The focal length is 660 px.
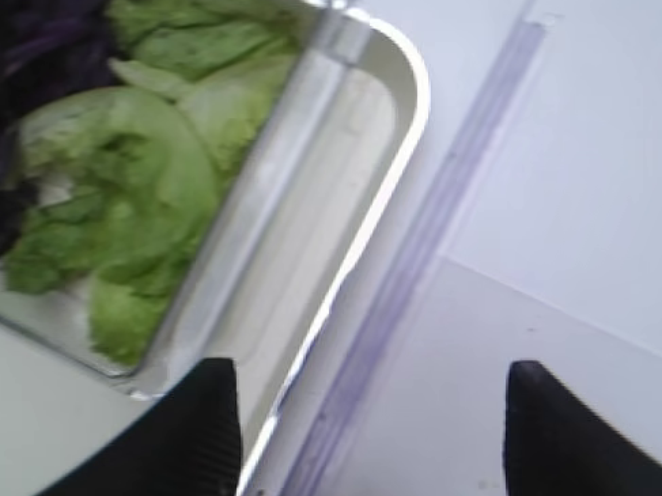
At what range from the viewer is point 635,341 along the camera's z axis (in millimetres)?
230

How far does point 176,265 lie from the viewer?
0.730 feet

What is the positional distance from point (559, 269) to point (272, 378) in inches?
6.17

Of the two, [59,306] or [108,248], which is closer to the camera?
[108,248]

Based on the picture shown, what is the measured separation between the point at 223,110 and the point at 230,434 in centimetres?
15.6

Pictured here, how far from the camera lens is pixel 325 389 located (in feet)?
0.791

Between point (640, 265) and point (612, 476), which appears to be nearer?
point (612, 476)

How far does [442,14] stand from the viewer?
0.247m

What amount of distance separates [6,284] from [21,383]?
41 millimetres

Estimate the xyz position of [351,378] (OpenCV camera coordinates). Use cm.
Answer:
(0.7, 4.7, 24.1)

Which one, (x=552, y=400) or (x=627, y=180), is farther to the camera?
(x=627, y=180)

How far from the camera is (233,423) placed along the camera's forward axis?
0.094 m

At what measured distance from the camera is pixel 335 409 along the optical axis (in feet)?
0.789

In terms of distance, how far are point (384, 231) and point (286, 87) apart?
0.062 meters

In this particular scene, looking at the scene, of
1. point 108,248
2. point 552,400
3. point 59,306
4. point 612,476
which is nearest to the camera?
point 612,476

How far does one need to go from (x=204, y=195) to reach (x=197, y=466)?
147 millimetres

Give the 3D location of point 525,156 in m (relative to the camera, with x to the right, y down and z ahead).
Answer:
(0.071, -0.033, 0.239)

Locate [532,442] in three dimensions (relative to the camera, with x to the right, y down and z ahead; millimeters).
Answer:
(26, 26, 87)

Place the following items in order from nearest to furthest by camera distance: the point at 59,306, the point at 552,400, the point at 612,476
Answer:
the point at 612,476
the point at 552,400
the point at 59,306

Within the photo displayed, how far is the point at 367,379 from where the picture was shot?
24.0 cm

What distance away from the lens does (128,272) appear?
224 mm

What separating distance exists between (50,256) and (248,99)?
8.8 cm

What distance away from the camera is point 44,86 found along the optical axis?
0.237 metres
